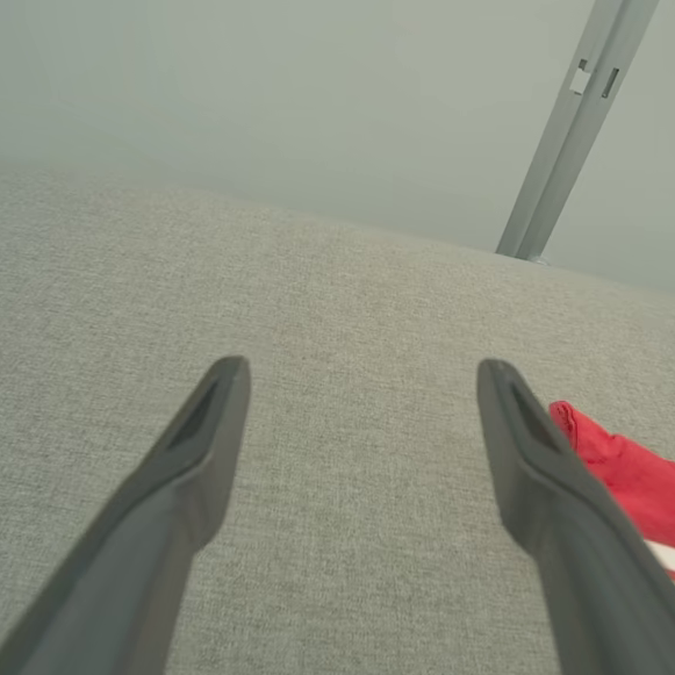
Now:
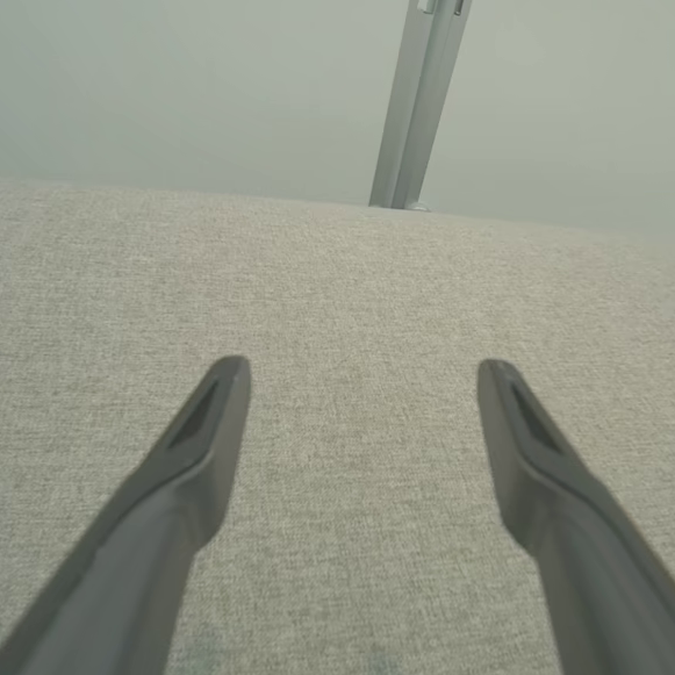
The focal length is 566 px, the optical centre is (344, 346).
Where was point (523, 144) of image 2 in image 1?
[648, 217]
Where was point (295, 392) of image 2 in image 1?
[463, 388]
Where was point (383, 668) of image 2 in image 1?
[526, 572]
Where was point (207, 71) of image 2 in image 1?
[376, 123]
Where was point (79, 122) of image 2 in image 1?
[263, 153]
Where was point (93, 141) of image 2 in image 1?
[271, 169]
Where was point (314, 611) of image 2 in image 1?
[480, 528]
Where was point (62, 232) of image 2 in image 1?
[287, 247]
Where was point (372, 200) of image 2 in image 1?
[498, 249]
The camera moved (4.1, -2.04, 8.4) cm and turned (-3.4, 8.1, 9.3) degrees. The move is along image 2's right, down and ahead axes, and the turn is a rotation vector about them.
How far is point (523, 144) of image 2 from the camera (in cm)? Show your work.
Match in image 1: (648, 217)
Lens distortion: small
Corrected for the turn = (648, 217) rotated by (3.4, -8.1, -9.3) degrees = (530, 151)
Parallax in x = 530 - 523 = 7 px, too small to triangulate
Depth by eye: about 73.2 cm
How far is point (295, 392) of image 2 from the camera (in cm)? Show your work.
Match in image 1: (463, 388)
Lens distortion: small
Corrected for the turn = (463, 388) rotated by (3.4, -8.1, -9.3) degrees = (384, 341)
Parallax in x = 384 - 295 = 89 px
Pixels from centre = 384 - 344 = 40 px
Depth = (focal length * move right - pixels from centre * move ahead) / parallax = (566 * 4.1 - 40 * 8.4) / 89 = (2320.6 - 336) / 89 = 1984.6 / 89 = 22.3 cm
